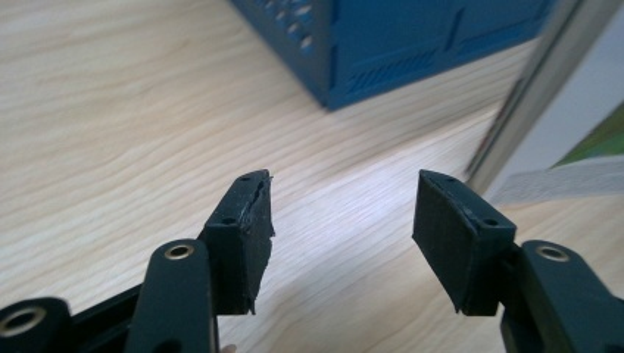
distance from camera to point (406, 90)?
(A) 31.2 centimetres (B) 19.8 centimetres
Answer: (B) 19.8 centimetres
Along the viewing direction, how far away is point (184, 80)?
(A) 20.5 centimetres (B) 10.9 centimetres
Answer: (A) 20.5 centimetres
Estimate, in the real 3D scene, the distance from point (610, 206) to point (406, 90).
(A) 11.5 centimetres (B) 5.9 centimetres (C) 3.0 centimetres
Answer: (A) 11.5 centimetres
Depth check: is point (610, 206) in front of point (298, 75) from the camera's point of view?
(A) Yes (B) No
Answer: (A) Yes
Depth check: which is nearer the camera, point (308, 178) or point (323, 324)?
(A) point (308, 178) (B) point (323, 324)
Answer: (B) point (323, 324)
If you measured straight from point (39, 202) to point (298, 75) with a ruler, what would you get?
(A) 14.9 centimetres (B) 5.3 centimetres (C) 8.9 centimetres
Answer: (A) 14.9 centimetres
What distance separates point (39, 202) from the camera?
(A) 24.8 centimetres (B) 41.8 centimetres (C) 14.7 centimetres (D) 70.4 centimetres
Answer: (C) 14.7 centimetres
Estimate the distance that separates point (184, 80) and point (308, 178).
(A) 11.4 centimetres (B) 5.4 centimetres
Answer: (A) 11.4 centimetres
